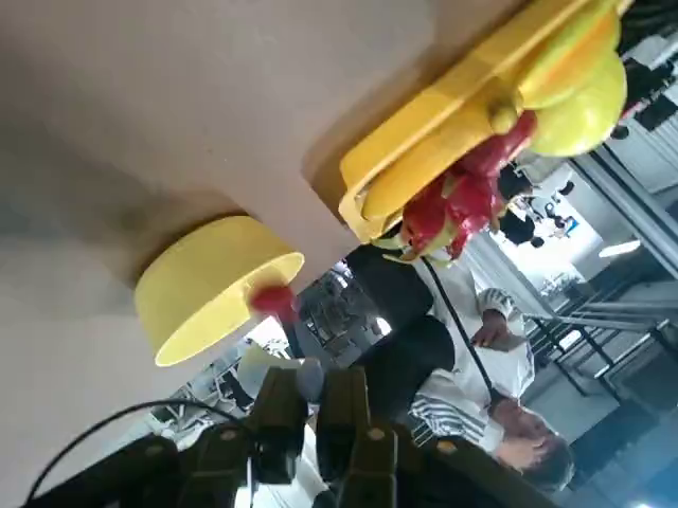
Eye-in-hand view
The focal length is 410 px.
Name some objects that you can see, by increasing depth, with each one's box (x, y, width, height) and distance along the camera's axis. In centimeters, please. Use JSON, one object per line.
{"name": "yellow bowl", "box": [135, 216, 169, 150], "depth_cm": 22.6}
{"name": "yellow basket", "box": [339, 0, 291, 242], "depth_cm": 28.8}
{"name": "yellow green fruit", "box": [517, 0, 104, 109], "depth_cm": 30.6}
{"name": "yellow bowl", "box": [530, 53, 96, 104], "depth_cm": 38.1}

